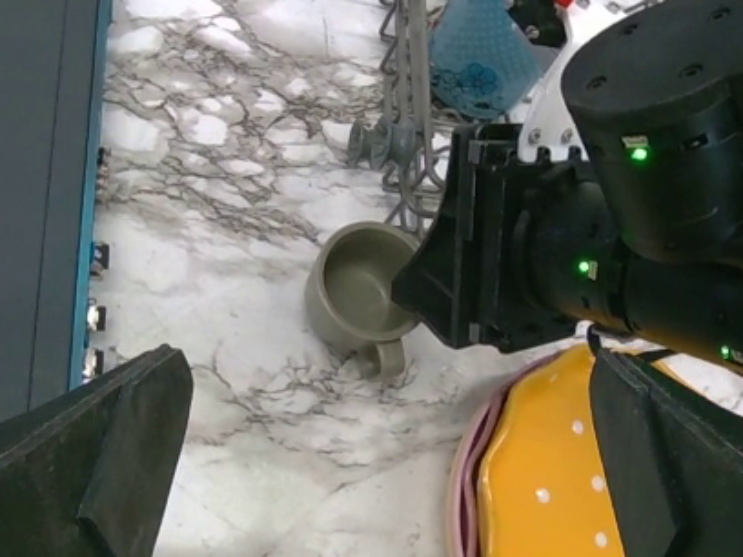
### Is the blue mug @ (485, 64) right of the gripper or left of it?
right

### By how much should the gripper move forward to bring its tips level with the scalloped orange white-dotted plate @ (550, 543) (meters)? Just the number.
0.051

### What is the forward (approach-axis) distance from the jaw tips to the blue mug @ (485, 64) (meters)? Just the number.
0.314

### Which way must you shift to be aligned with the speckled grey mug @ (352, 313): left or right?
left

### Is the gripper going to be short of the speckled grey mug @ (352, 313) even after moving 0.3 meters in the direction it points? (Y/N)
N.

